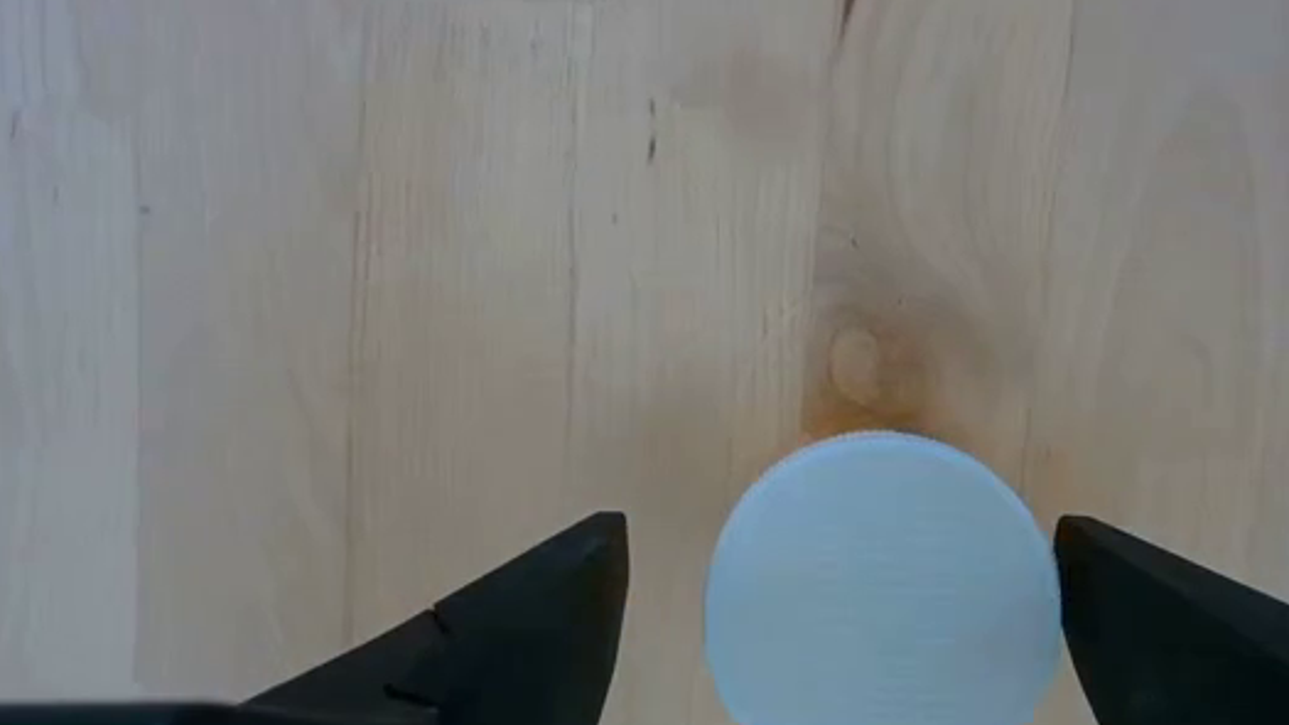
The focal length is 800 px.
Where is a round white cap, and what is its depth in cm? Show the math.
Location: (882, 593)
Edge pixels: (705, 611), (1059, 611)
Apparent size = 1059 - 705 = 354 px
True size ~ 4.4 cm
Distance from the camera = focal length * true size / apparent size = 800 * 4.4 / 354 = 9.9 cm
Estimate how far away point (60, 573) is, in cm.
17.4
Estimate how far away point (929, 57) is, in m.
0.155
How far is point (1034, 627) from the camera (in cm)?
9.8
